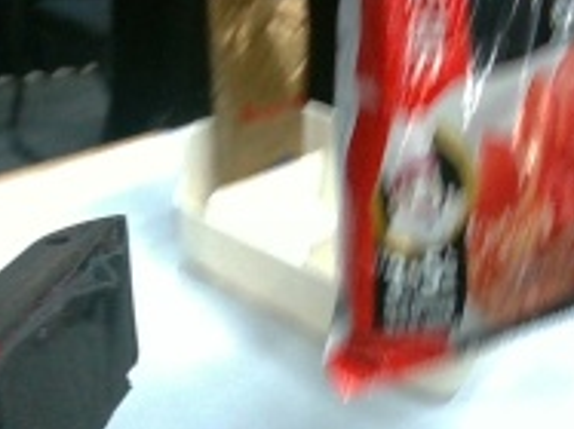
1. What distance separates pixel (207, 228) from the camera? Write numbers in words.
forty-three centimetres
2. depth from camera for pixel (498, 26)
Write numbers in words.
twenty centimetres
3. Pixel (78, 148) vs pixel (320, 295): how much deeper into the scene is the first? Write numbers in words.
one hundred sixty-eight centimetres
4. How far do you reckon pixel (320, 295) is from pixel (139, 188)? Write numbers in words.
twenty-three centimetres
5. Is pixel (204, 277) more than 21 centimetres from where the picture was taken? Reply YES or NO.
YES
6. Find the depth of pixel (139, 188). Write numbers in words.
fifty-six centimetres
